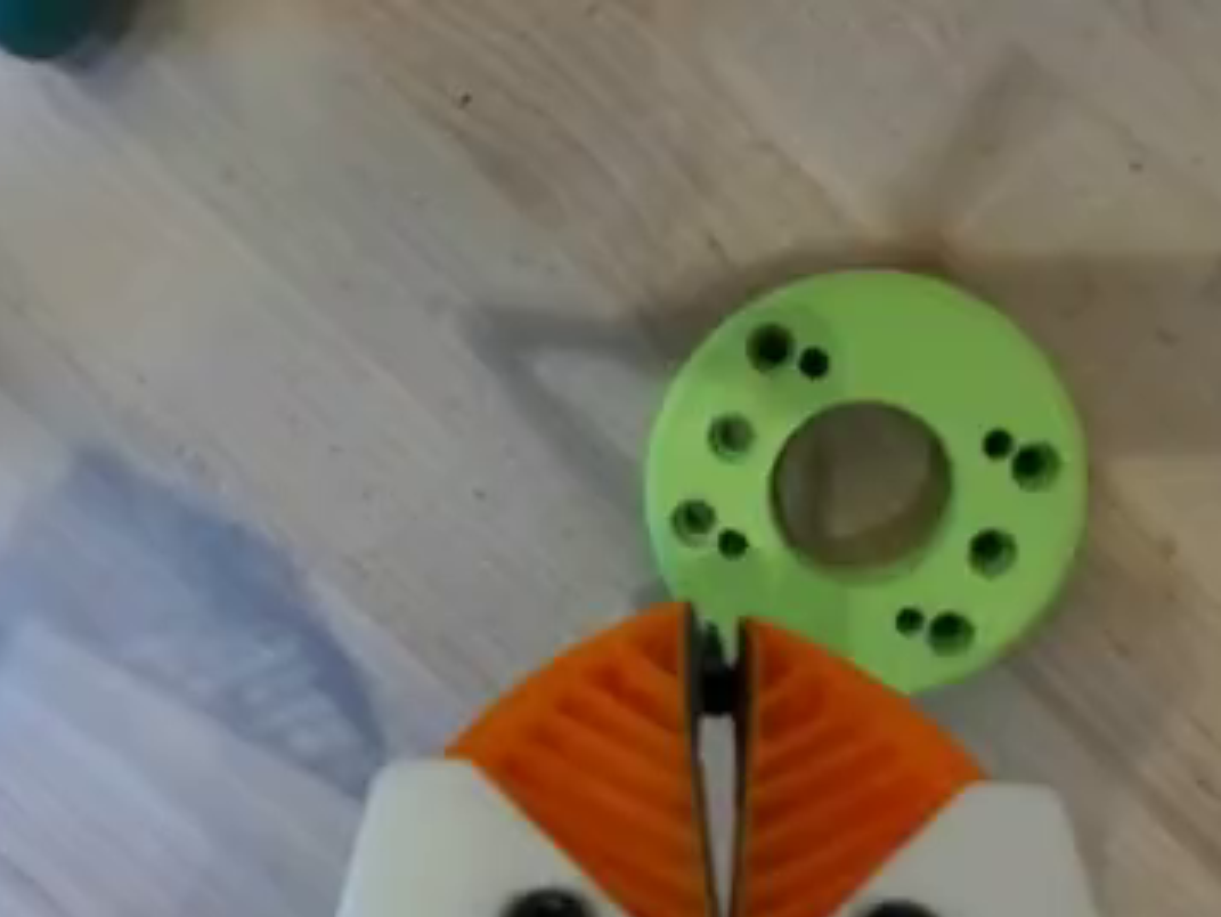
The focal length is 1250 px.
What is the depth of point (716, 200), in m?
0.259
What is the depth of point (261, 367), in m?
0.274
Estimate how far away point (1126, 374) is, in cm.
26.2
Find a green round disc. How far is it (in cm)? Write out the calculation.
Pixel: (870, 337)
Edges: (665, 403), (1079, 536)
Span in the image = √((1079 - 665)² + (536 - 403)²) = 435 px
Physical span ≈ 8.7 cm
Distance = focal length × physical span / span in the image = 1250 × 8.7 / 435 = 25.0 cm
